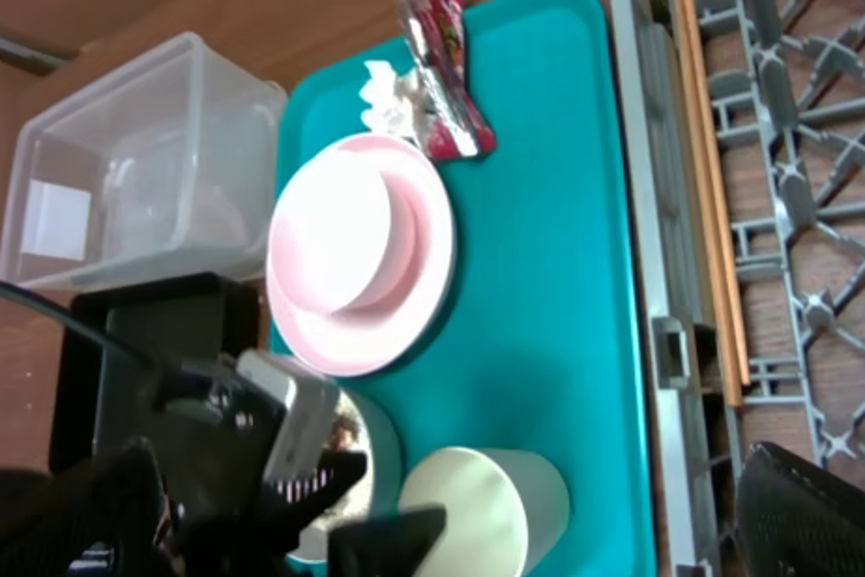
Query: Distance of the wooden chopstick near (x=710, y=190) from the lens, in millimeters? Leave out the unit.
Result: 320
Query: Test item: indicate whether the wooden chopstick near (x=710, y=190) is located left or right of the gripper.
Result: right
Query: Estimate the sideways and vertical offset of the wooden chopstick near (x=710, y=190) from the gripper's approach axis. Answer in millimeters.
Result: 138 right, 33 down
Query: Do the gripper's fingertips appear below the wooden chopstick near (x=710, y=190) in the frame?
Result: yes
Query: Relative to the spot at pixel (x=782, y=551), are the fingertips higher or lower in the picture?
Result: higher
